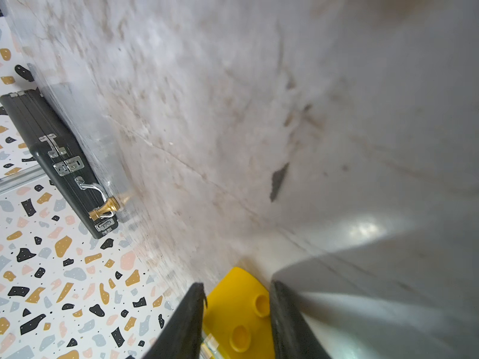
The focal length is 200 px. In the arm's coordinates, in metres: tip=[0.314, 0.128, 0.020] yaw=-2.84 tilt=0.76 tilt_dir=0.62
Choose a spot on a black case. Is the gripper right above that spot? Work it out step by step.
Black case: at (49, 140)
Where the gripper would land: (257, 271)
Offset right in the picture ~ -0.418 m
Offset up in the picture ~ -0.073 m, after correcting for the viewing angle (in raw pixels, the point is above the landing spot)
Picture right, in the arm's axes = (cos(yaw), sin(yaw)) = (cos(-2.84), sin(-2.84)) = (-0.955, -0.297)
Picture up, in the arm's axes = (-sin(yaw), cos(yaw)) = (0.297, -0.955)
Move = offset right * picture right + offset up * picture up = -0.418 * (-0.955, -0.297) + (-0.073) * (0.297, -0.955) = (0.378, 0.194) m
Target = tip + move = (0.314, 0.128) + (0.378, 0.194) = (0.692, 0.322) m
Distance to move = sqrt(0.378**2 + 0.194**2) = 0.425 m
Lined up (within 0.02 m)? 0.425 >= 0.02, so no
